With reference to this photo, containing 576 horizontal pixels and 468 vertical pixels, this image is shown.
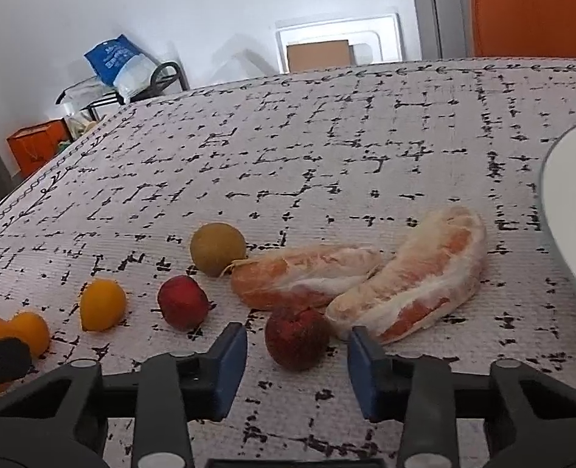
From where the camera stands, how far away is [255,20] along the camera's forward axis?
162.2cm

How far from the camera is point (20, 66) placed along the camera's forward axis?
80.79 inches

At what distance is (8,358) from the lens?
0.517 ft

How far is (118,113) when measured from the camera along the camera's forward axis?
0.52m

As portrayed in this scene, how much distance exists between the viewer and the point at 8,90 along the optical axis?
2.18m

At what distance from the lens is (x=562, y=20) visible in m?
0.51

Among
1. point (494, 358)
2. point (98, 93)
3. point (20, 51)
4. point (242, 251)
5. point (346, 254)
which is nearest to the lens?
point (494, 358)

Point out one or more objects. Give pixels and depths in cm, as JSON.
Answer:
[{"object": "dark red fruit", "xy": [297, 335], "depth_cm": 16.5}]

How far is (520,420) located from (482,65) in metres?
0.39

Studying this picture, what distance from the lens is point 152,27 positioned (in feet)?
5.77

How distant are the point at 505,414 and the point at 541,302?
4.44 inches

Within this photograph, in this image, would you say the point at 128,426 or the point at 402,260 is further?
the point at 402,260

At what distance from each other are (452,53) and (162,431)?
5.450ft

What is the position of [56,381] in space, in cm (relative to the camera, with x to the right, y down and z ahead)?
(-4.7, 3.0, 8.0)

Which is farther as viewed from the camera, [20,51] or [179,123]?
[20,51]

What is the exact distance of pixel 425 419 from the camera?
7.0cm

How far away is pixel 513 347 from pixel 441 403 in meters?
0.10

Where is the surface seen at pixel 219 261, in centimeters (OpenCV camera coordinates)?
(-3.4, 1.3, 22.0)
